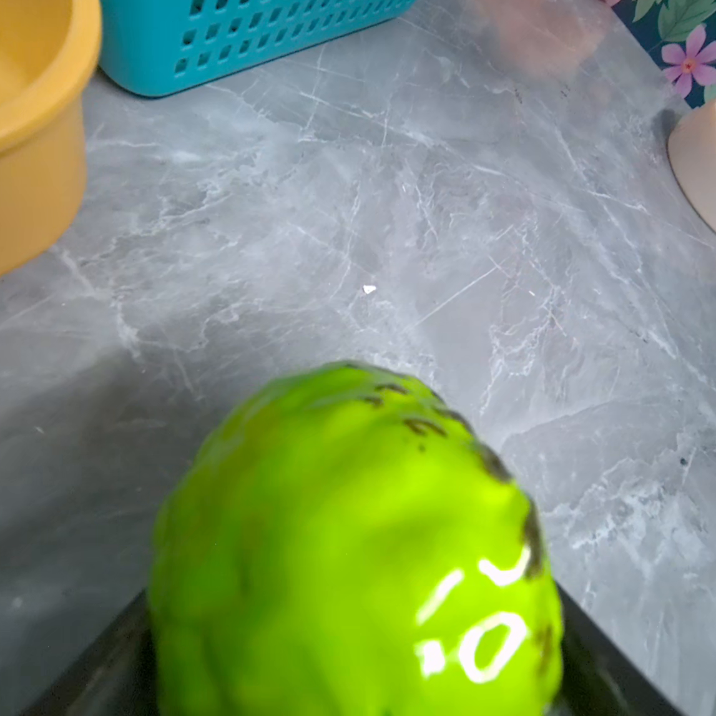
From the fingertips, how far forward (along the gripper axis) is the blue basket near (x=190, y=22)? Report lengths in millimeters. 122 mm
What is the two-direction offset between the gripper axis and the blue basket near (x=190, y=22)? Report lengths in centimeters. Left 6.1 cm and up 11.7 cm
